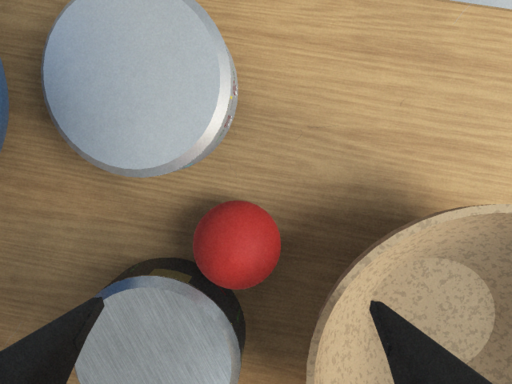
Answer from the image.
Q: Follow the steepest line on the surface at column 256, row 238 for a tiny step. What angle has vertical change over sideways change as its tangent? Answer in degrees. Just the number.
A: 38
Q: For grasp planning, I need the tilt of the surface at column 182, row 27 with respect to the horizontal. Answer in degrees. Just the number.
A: 0
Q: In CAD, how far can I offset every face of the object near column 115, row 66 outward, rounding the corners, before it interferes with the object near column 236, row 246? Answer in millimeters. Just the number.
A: 23
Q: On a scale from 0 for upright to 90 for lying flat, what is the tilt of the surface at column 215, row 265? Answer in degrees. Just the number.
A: 67
